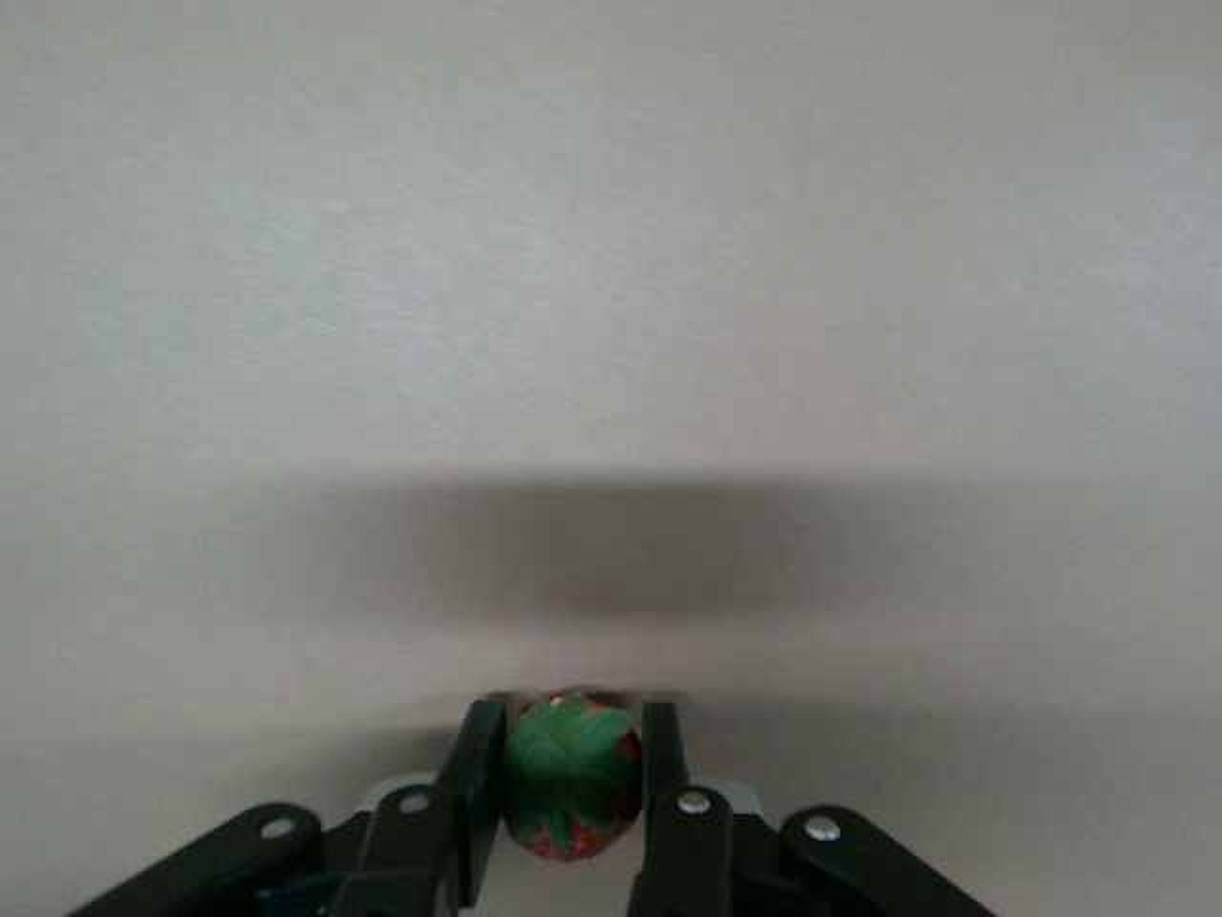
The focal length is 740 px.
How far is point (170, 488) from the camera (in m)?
0.149
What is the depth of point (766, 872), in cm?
10.8
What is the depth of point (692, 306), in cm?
15.3
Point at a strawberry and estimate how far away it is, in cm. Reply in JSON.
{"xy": [568, 784], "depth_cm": 13.5}
